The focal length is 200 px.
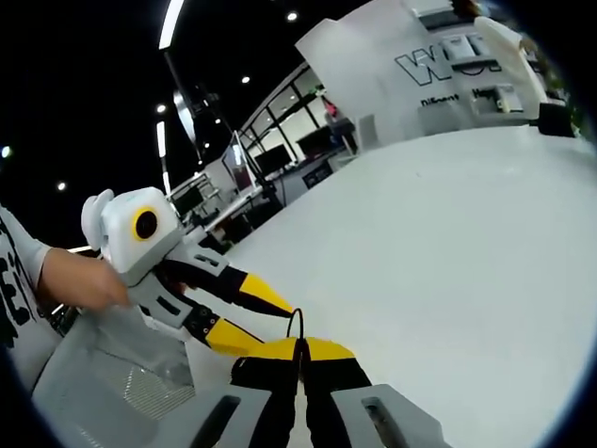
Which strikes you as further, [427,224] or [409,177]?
[409,177]

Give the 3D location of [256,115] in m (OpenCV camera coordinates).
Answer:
(-0.888, -2.325, 3.733)

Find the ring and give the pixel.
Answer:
[295, 322]

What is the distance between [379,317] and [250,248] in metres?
0.432

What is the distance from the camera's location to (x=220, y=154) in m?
4.625

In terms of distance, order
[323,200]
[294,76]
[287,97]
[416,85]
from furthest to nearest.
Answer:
[287,97], [294,76], [416,85], [323,200]

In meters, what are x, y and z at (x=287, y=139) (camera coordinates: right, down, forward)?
(-0.231, -1.781, 3.943)

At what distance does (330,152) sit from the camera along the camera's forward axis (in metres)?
2.242

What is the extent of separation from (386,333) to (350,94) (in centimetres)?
266.2

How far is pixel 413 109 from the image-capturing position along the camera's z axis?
5.564 feet

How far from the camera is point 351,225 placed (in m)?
0.364

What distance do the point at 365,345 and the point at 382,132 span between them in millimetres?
2499

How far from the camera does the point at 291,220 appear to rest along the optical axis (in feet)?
1.887

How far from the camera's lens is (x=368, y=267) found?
0.775 feet

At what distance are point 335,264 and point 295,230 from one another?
22.6 centimetres

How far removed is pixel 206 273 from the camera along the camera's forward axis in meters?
0.155

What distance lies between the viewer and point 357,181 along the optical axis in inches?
24.08

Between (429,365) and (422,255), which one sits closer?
(429,365)
